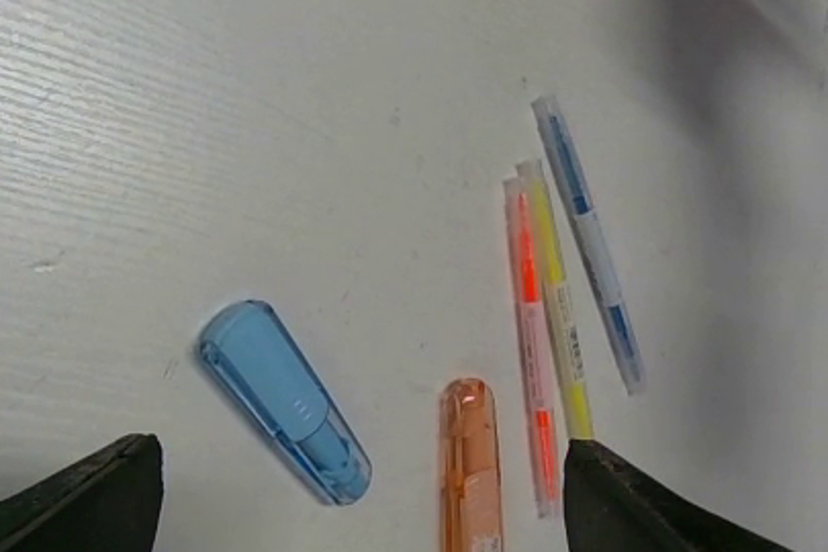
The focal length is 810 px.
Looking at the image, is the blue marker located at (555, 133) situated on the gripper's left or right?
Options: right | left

right

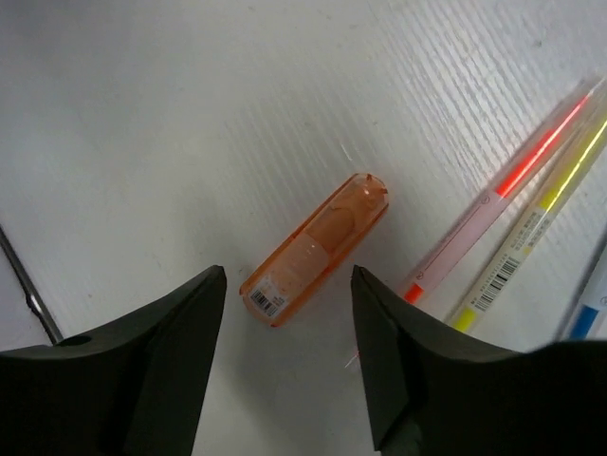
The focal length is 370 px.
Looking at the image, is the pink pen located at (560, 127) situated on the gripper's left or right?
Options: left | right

right

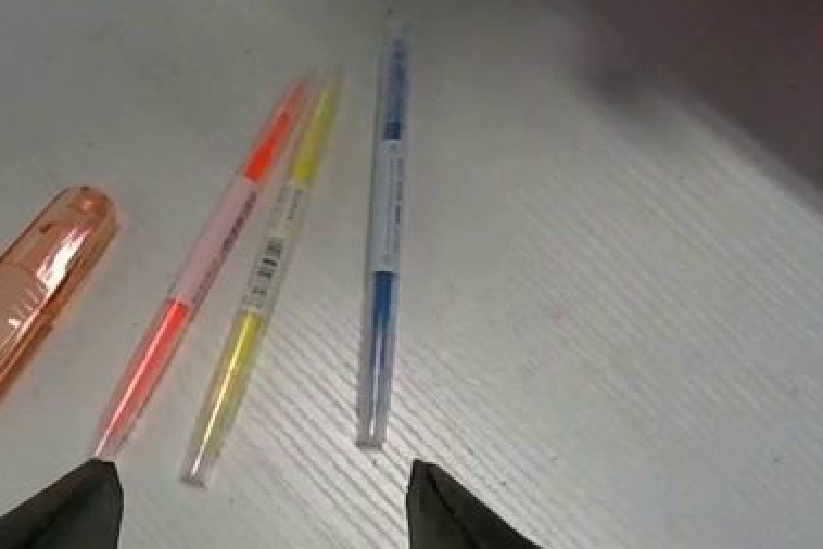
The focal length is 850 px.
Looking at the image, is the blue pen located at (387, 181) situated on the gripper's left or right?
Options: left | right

right

